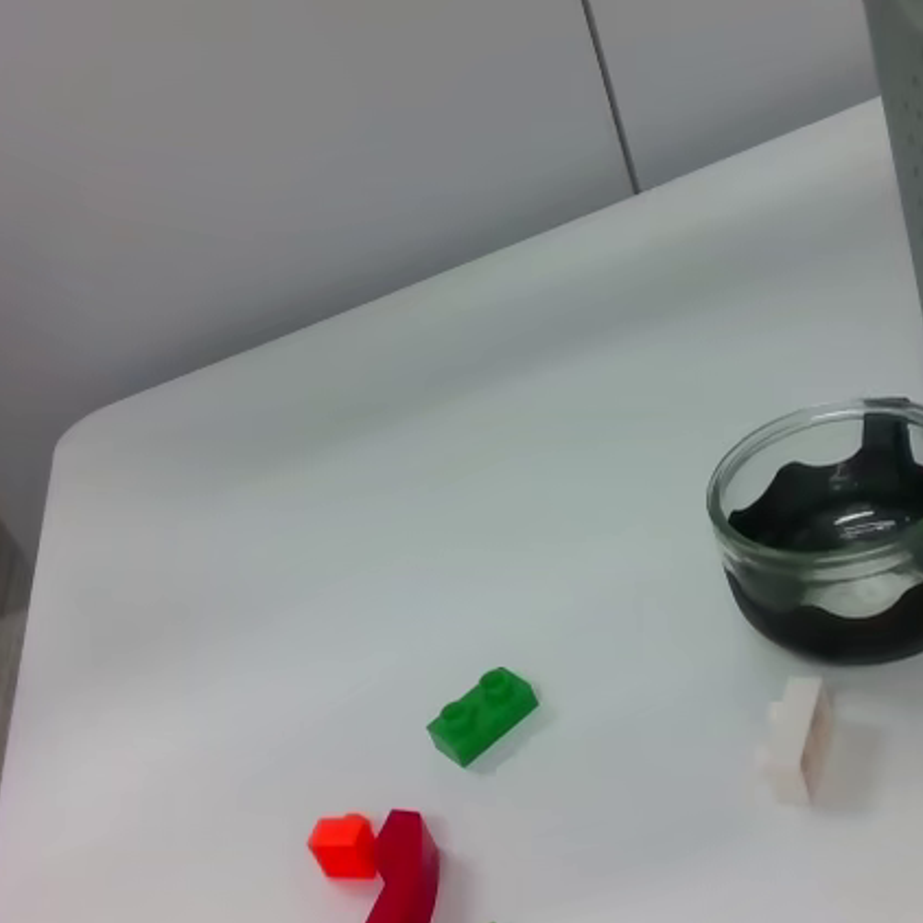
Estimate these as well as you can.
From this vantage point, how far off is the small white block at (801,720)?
13.7 inches
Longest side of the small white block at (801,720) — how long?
1.3 inches
